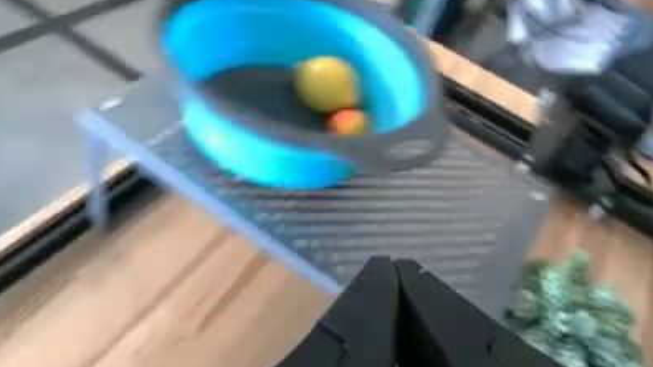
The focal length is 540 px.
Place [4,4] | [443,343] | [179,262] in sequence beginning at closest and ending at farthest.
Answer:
[443,343] < [179,262] < [4,4]

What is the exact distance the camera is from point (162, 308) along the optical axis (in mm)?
443

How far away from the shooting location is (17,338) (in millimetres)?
397

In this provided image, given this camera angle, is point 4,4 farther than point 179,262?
Yes

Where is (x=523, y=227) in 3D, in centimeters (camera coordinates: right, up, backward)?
(15.5, -3.5, -41.6)

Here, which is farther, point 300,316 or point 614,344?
point 300,316

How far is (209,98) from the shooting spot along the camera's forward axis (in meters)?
0.302

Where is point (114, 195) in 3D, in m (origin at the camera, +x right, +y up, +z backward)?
(-0.189, -0.011, -0.483)

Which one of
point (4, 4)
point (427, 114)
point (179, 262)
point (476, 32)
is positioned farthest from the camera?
point (476, 32)

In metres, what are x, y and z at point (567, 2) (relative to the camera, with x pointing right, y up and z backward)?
(0.992, 0.743, -2.181)

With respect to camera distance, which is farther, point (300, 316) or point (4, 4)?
point (4, 4)

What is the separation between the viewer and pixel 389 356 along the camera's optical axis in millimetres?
67

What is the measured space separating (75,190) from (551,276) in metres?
0.405

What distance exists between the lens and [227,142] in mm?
337

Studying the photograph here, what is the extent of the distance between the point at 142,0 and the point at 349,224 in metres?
2.256

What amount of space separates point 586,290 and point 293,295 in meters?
0.242

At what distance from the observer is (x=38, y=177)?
5.118 ft

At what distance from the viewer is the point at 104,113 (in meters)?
0.381

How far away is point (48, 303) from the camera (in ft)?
1.381

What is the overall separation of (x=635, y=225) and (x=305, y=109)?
0.496 metres

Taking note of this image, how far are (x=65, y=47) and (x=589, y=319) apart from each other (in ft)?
6.775

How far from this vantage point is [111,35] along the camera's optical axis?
209.6 cm

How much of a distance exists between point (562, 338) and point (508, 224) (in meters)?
0.094
